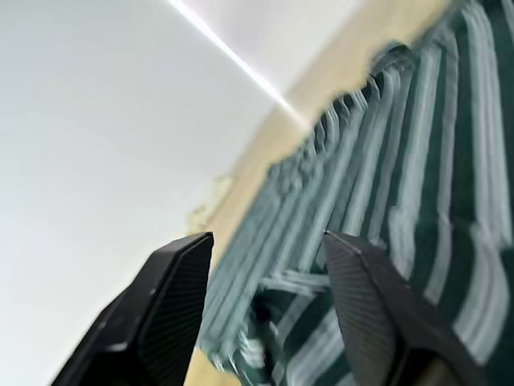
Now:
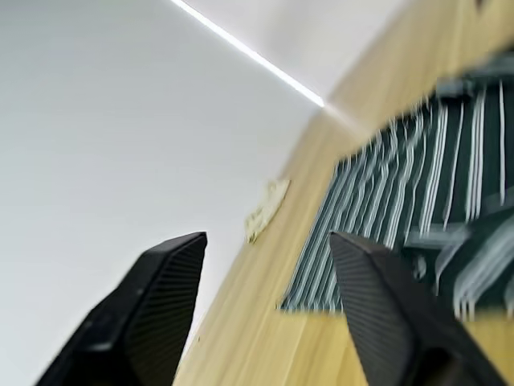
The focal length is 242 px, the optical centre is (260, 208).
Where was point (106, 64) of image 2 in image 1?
[27, 24]
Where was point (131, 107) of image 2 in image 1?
[50, 76]
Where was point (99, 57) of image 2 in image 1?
[21, 15]
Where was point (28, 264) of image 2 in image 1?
out of view
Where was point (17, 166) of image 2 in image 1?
out of view
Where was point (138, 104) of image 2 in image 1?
[60, 74]
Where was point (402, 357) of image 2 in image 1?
on the gripper
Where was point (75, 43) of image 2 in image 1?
out of view
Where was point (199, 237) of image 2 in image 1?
on the gripper
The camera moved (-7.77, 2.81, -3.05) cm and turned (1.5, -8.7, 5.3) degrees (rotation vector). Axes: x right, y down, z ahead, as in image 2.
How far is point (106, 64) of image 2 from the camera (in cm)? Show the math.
In image 1: (27, 24)
Lens distortion: too large to triangulate
Depth by eye ~ 71.8 cm
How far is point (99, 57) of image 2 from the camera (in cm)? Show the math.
In image 1: (21, 15)
Lens distortion: too large to triangulate
Depth by eye ~ 71.4 cm
